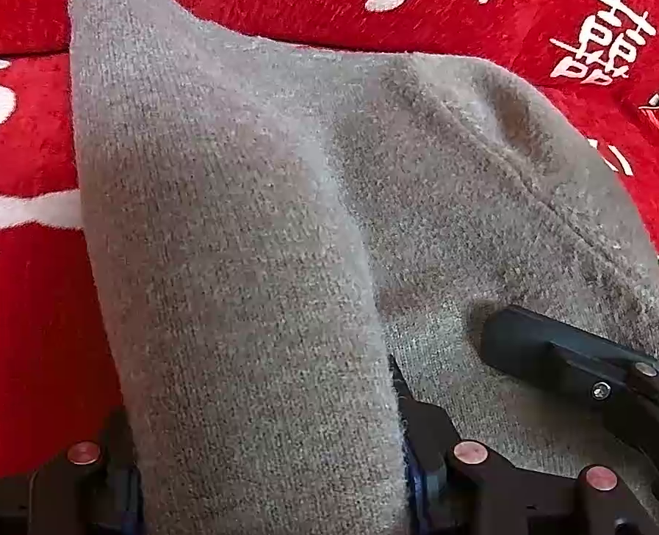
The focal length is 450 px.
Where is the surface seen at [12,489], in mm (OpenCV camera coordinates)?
(-57, 43, 62)

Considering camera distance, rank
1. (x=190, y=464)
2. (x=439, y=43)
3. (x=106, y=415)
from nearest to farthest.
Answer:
(x=190, y=464)
(x=106, y=415)
(x=439, y=43)

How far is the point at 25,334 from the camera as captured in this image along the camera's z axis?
5.84 inches

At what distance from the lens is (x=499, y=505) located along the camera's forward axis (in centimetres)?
6.6

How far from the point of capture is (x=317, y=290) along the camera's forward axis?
106mm

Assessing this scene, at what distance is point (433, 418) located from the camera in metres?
0.094

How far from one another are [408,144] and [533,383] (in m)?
0.100

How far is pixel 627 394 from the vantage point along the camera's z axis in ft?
0.304

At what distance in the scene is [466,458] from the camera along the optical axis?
0.080m

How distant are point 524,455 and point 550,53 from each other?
47.3 cm

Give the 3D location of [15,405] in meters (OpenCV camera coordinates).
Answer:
(-0.114, 0.053, 0.134)

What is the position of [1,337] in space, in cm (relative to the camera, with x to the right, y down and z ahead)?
(-12.8, 3.0, 14.4)

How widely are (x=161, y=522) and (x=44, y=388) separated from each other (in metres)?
0.104

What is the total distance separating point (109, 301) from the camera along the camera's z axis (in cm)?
9.5

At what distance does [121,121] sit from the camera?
4.28 inches

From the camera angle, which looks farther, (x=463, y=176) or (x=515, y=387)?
(x=463, y=176)

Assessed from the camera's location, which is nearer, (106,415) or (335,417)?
(335,417)

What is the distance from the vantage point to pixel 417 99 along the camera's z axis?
0.188 meters

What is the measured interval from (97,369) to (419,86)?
181 millimetres

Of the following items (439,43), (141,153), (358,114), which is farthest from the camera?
(439,43)

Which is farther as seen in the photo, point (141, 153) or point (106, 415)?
point (106, 415)

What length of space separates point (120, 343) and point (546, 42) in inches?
19.99
